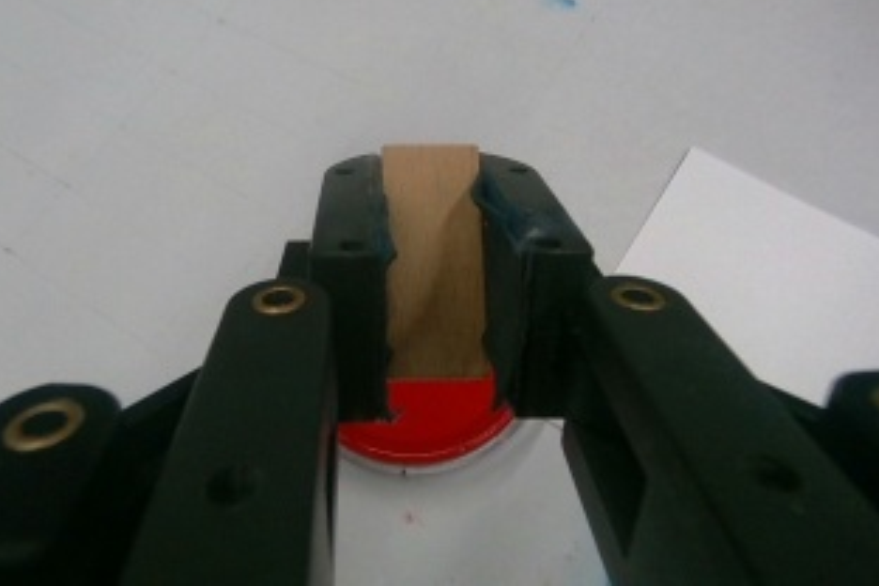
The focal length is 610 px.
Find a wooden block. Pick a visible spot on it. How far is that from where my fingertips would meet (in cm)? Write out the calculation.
Where the fingertips would meet: at (421, 221), depth ≈ 10.8 cm
Wooden block: at (429, 173), depth ≈ 10.6 cm
Ahead = object depth - fingertip depth = 10.6 - 10.8 = -0.2 cm
Right of the fingertips ≈ 0.1 cm
Down from the fingertips ≈ -0.8 cm
Total distance = sqrt(ahead^2 + right^2 + down^2) = sqrt((-0.2)^2 + 0.1^2 + (-0.8)^2) = 0.8 cm
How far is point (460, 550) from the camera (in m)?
0.17
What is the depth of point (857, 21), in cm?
22.7
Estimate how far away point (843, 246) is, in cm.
19.2
